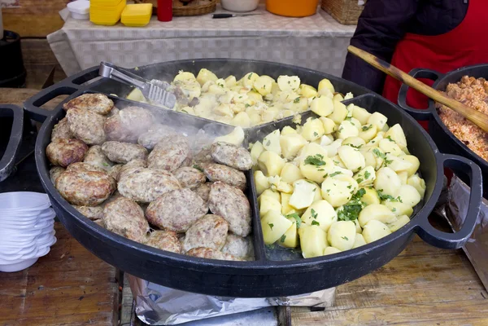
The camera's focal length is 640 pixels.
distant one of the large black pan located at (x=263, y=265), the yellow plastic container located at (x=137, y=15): yellow plastic container
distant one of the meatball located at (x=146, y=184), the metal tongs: metal tongs
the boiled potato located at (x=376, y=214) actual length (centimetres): 6
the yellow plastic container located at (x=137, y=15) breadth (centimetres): 11
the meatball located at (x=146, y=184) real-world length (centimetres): 11
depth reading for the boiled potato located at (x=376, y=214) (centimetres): 116
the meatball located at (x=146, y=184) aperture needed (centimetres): 6
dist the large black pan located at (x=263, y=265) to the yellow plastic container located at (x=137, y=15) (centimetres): 144
